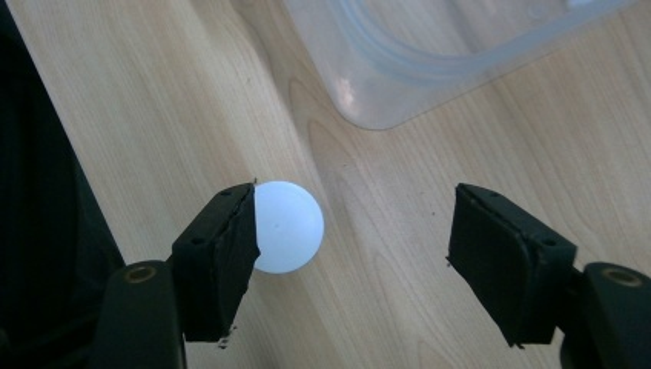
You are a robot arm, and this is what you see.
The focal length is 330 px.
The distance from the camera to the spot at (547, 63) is 21.6 cm.
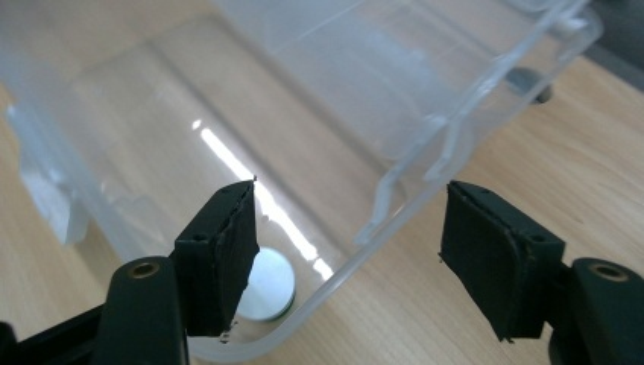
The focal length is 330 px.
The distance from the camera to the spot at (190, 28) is 34.8 cm.
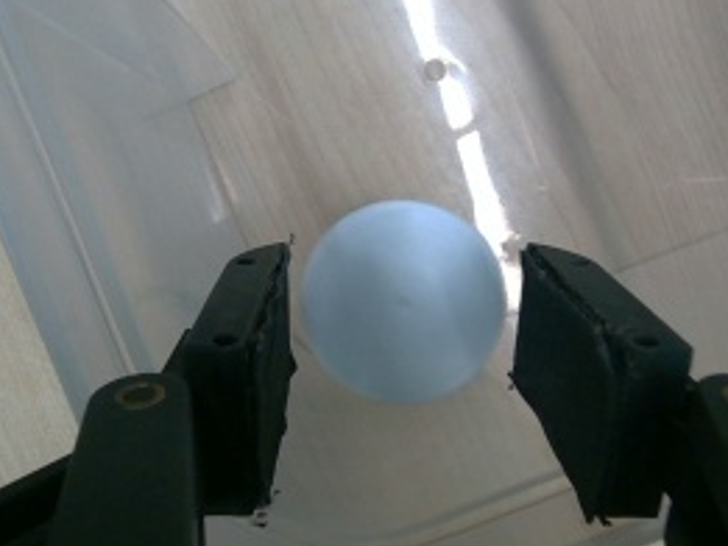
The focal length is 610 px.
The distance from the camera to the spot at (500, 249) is 17.4 cm.
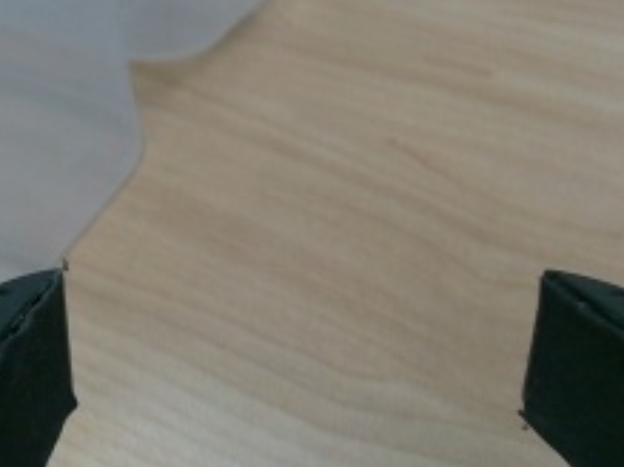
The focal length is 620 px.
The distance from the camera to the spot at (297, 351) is 18.7 cm.
